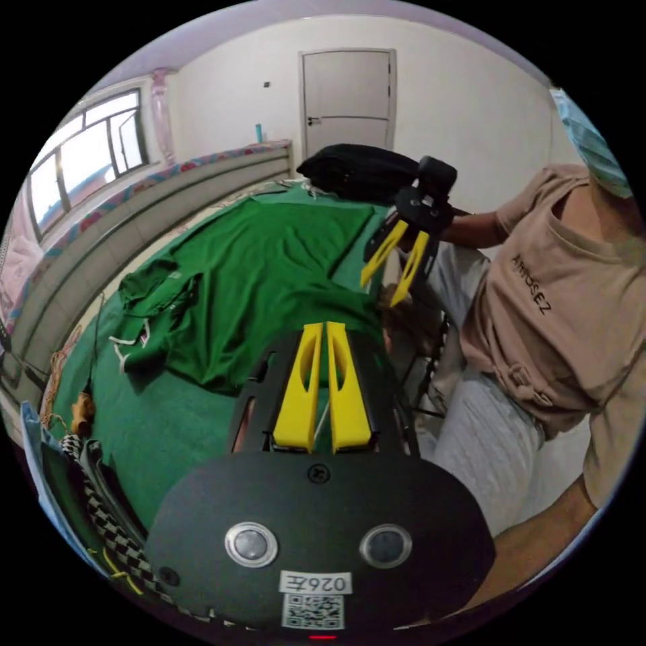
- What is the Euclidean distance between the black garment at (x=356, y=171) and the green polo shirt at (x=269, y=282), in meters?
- About 0.809 m.
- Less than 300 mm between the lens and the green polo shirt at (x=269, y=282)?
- No.
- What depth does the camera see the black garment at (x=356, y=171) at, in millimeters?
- About 752 mm.
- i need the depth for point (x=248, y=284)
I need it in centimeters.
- About 43.8 cm.
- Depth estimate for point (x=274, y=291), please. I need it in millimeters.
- About 419 mm.
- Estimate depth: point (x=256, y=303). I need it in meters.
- About 0.393 m.
